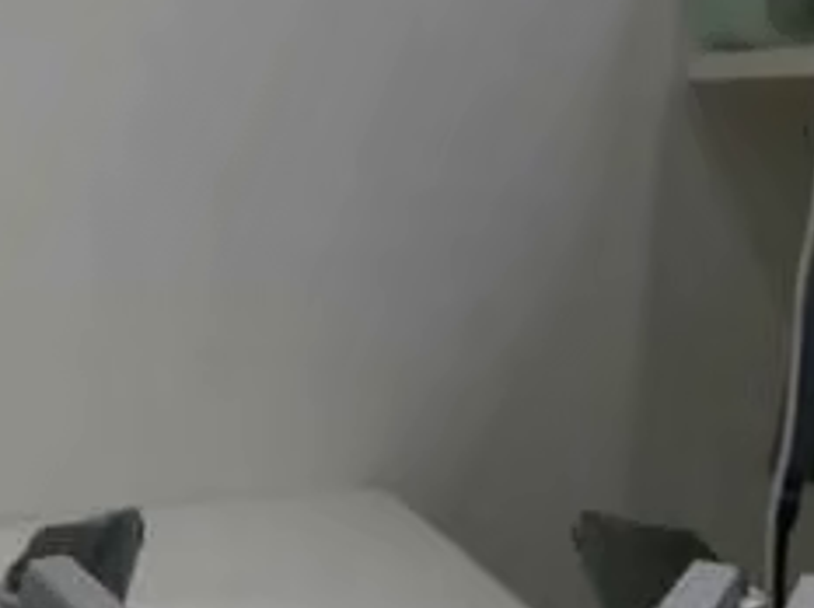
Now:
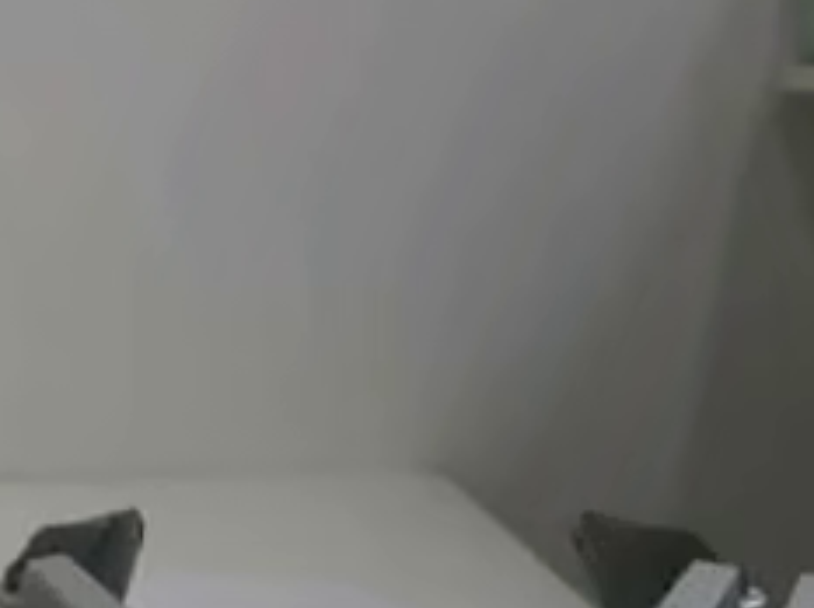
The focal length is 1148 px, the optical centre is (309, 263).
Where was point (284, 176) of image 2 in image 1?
[199, 203]
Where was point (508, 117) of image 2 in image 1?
[418, 127]
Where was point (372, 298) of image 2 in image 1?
[298, 317]
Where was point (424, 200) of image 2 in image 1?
[342, 216]
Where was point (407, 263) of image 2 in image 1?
[330, 280]
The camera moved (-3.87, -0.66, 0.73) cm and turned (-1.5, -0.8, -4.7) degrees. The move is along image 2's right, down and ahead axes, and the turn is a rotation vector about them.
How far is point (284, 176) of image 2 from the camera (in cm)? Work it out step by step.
Match in image 1: (199, 203)
Lens distortion: small
With the camera's turn undone = (199, 203) rotated by (1.5, 0.8, 4.7) degrees = (221, 165)
Parallax in x = 221 - 284 = -63 px
Pixels from centre = 221 - 309 = -88 px
Depth = (focal length * move right - pixels from centre * move ahead) / parallax = (1148 * (-3.87) - (-88) * 0.73) / (-63) = (-4442.76 - (-64.24)) / (-63) = -4378.52 / (-63) = 69.5 cm
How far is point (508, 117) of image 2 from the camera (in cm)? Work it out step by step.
Match in image 1: (418, 127)
Lens distortion: small
With the camera's turn undone = (418, 127) rotated by (1.5, 0.8, 4.7) degrees = (447, 106)
Parallax in x = 447 - 508 = -61 px
Pixels from centre = 447 - 309 = 138 px
Depth = (focal length * move right - pixels from centre * move ahead) / parallax = (1148 * (-3.87) - 138 * 0.73) / (-61) = (-4442.76 - 100.74) / (-61) = -4543.5 / (-61) = 74.5 cm
